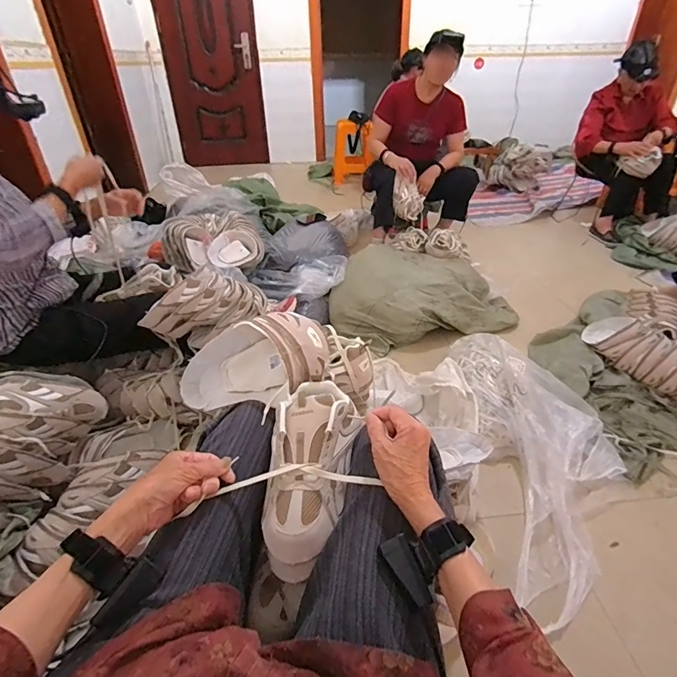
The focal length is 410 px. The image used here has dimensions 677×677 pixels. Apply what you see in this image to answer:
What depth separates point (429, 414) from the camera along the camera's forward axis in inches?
45.89

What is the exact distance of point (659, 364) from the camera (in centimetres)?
120.2

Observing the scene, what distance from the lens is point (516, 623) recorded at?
34.7cm

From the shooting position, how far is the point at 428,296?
4.935 ft

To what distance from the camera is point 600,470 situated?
3.288ft

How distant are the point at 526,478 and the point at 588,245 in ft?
5.457

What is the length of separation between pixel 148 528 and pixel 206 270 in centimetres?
74.6

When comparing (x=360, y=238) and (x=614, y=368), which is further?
(x=360, y=238)

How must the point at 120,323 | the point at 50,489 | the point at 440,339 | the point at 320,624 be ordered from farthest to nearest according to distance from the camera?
the point at 440,339 > the point at 120,323 > the point at 50,489 > the point at 320,624

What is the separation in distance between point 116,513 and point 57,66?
2.513 metres

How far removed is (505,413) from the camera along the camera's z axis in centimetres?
109.4

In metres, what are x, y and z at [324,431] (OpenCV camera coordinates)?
(-0.018, 0.124, 0.547)

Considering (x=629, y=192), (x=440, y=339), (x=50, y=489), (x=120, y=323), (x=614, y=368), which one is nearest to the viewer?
(x=50, y=489)

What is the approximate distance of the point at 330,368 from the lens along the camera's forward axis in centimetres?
69.8

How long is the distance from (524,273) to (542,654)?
1757 millimetres

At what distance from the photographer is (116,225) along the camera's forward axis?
2.057 m

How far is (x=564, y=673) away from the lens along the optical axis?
1.034ft

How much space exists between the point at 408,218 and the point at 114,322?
1.308 metres

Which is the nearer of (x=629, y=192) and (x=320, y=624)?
(x=320, y=624)

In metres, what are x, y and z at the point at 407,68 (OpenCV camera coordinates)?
(0.411, -1.605, 2.415)

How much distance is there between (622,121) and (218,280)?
91.65 inches

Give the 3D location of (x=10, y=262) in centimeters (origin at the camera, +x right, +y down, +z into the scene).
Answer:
(-62.5, -14.6, 78.0)

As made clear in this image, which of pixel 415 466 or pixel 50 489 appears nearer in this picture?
pixel 415 466
